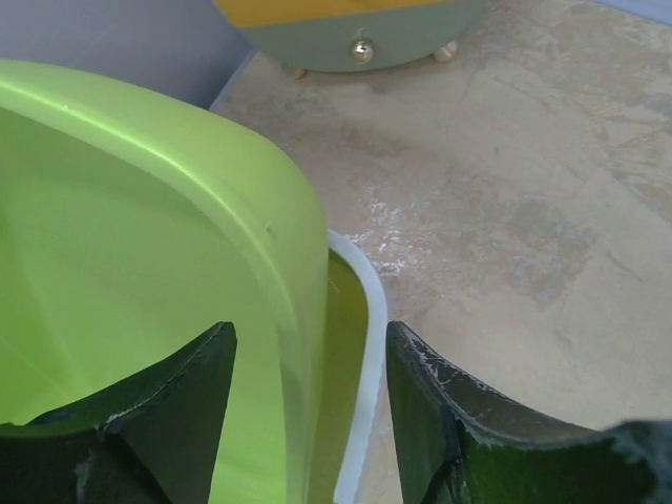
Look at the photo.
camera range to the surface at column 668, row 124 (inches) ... 15.8
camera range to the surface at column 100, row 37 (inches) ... 15.0
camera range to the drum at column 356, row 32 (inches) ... 15.6
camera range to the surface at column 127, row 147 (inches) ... 4.7
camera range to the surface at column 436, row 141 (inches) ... 17.2
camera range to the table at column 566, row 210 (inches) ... 15.7
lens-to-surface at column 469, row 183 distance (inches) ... 16.5
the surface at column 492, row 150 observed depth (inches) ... 16.7
